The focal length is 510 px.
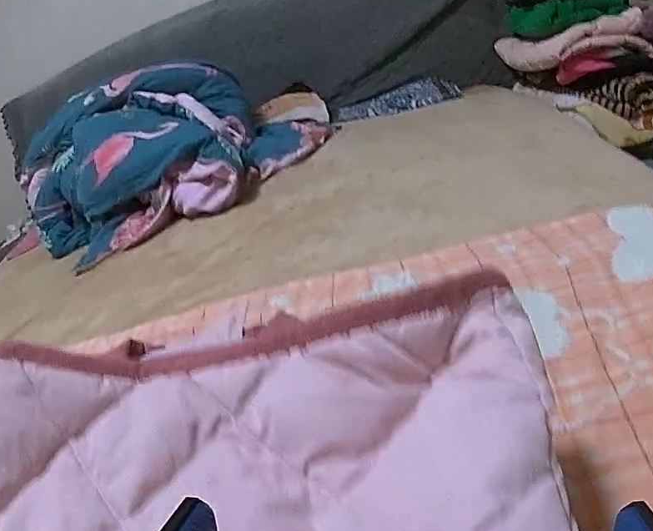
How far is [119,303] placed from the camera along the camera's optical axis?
78.4 cm

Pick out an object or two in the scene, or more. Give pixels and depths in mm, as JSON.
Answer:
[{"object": "pink quilted jacket", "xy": [286, 529], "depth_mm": 170}, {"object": "teal quilt", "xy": [144, 154], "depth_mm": 1116}]

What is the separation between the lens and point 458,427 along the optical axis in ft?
0.565

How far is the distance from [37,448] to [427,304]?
0.697 ft

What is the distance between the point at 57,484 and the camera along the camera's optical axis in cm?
21.2

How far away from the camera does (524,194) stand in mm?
687

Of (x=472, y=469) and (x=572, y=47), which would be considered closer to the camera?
(x=472, y=469)

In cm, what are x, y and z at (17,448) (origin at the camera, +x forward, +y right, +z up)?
(22.4, -16.9, -8.5)

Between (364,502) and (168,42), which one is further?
(168,42)

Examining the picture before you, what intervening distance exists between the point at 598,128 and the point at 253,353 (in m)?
1.294

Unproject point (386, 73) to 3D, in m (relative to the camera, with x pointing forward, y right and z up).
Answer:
(1.768, 0.191, 0.702)

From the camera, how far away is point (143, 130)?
46.79 inches

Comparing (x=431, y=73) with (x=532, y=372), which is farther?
(x=431, y=73)

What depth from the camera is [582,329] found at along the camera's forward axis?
377 mm

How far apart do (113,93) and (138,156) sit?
411mm

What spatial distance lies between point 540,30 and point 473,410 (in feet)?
5.129

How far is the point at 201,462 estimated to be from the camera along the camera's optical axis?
0.683 ft

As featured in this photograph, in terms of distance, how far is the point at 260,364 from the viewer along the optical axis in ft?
0.778
